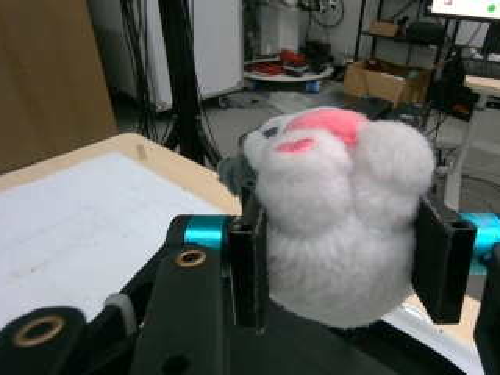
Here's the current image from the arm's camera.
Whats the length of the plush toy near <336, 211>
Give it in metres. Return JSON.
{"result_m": 0.063}

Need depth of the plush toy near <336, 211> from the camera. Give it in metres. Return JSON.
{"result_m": 0.087}

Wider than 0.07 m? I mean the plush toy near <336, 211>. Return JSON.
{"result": false}

